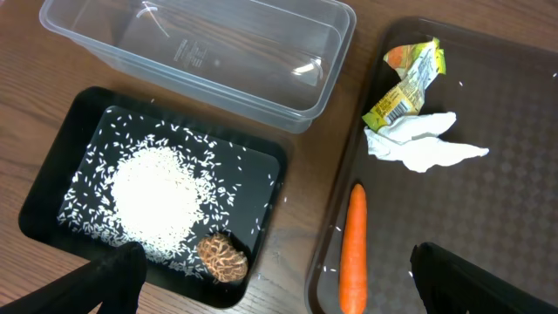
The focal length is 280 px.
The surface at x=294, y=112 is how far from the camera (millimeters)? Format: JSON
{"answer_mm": 273}
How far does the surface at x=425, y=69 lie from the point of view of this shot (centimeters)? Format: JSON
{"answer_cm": 34.0}
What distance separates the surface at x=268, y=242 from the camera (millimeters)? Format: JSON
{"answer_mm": 339}
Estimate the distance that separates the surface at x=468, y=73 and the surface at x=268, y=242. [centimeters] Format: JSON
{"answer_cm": 34.1}
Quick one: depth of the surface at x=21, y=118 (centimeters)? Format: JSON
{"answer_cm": 38.3}
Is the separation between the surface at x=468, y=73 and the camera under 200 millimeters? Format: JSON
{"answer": false}
